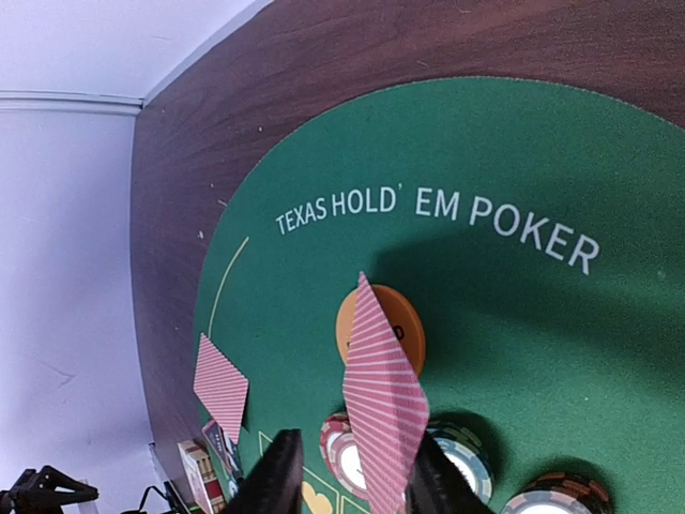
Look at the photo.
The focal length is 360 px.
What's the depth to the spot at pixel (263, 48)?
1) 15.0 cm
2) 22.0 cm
2
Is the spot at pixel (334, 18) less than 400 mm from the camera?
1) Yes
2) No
1
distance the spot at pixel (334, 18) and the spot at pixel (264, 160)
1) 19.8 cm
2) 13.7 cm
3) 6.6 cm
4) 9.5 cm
4
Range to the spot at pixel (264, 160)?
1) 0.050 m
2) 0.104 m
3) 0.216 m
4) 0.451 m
3
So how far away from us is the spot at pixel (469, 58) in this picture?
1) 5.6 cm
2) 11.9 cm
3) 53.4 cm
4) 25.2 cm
2
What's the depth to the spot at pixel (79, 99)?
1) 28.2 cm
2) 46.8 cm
2
